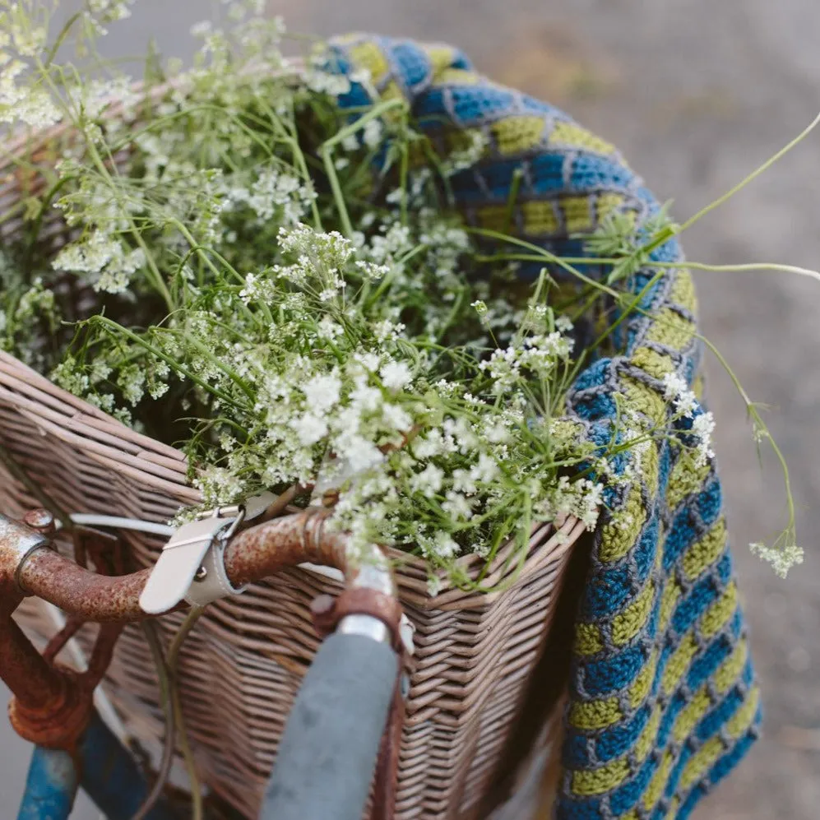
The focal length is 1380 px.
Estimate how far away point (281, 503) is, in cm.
80.7
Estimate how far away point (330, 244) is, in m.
0.82
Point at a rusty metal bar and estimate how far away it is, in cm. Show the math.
Position in the image: (240, 567)
Endpoints: (30, 593), (375, 550)
Apparent size = √((375 − 30)² + (593 − 550)²) = 348 px
Actual size ≈ 20.0 cm
Distance from the camera = focal length × actual size / apparent size = 1380 × 20.0 / 348 = 79.3 cm
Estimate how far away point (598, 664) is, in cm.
92.1
